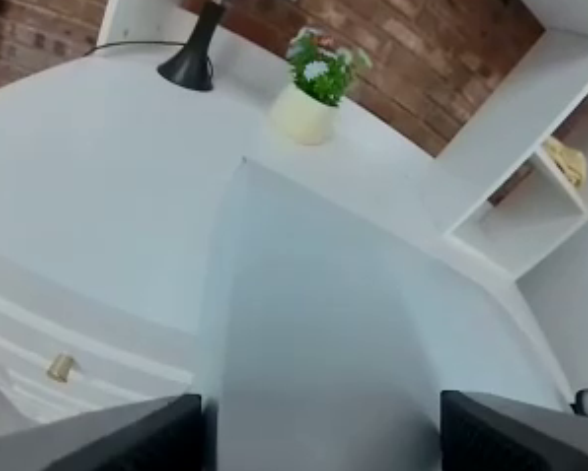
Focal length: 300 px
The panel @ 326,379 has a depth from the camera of 11 cm.
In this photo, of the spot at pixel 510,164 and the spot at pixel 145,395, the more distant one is the spot at pixel 510,164.
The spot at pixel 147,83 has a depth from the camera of 40 cm.
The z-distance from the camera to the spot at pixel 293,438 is 9 cm.
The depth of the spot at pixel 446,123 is 72 cm.
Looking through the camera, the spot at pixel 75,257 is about 19 cm away.
